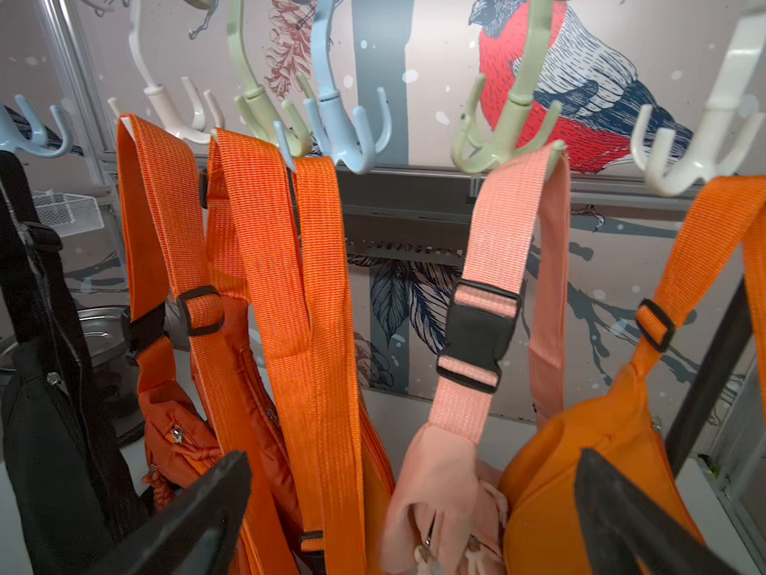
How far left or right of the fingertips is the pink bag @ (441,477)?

Right: 2.1 cm.

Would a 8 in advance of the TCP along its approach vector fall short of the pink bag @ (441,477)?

No.

